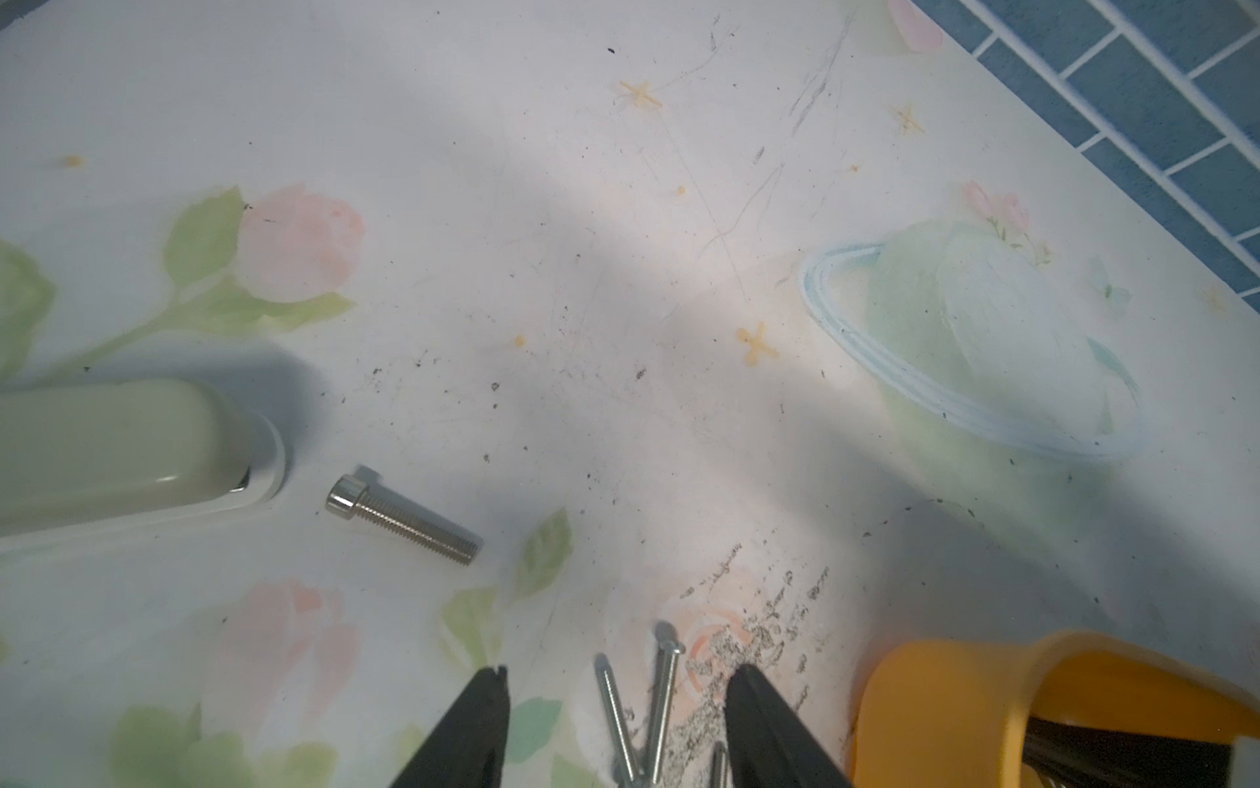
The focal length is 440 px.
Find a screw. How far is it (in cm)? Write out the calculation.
Pixel: (352, 502)
Edge pixels: (332, 488), (470, 561)
Apparent size = √((470 − 332)² + (561 − 488)²) = 156 px
Physical size ≈ 4.8 cm
Depth = focal length × physical size ÷ apparent size = 440 × 4.8 ÷ 156 = 13.5 cm
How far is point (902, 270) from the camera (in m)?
0.256
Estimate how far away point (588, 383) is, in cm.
18.0
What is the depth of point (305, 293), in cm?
15.6
